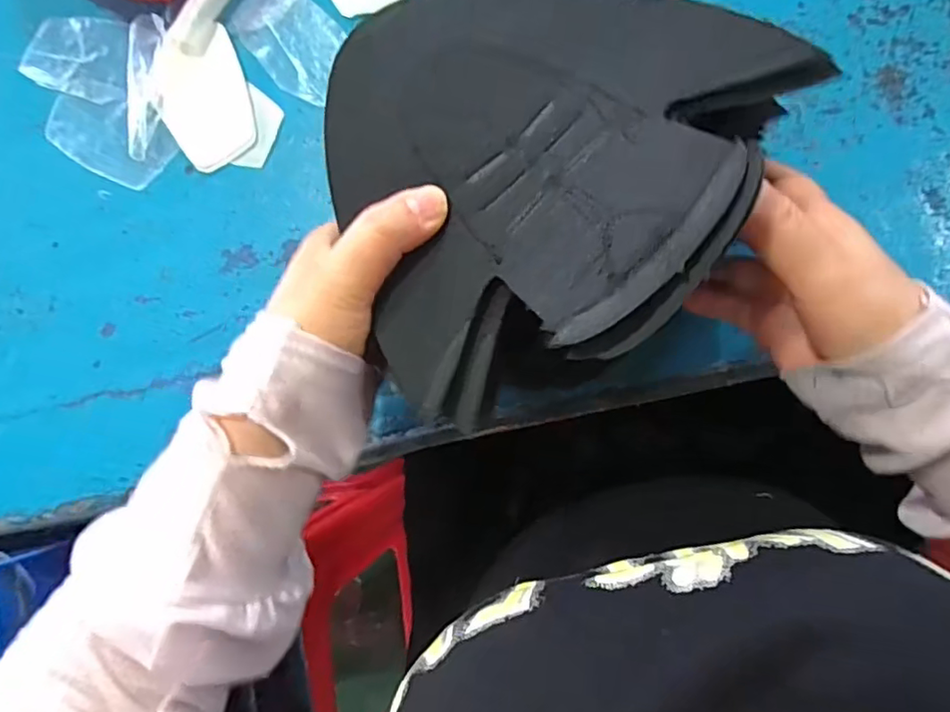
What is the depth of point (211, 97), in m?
0.380
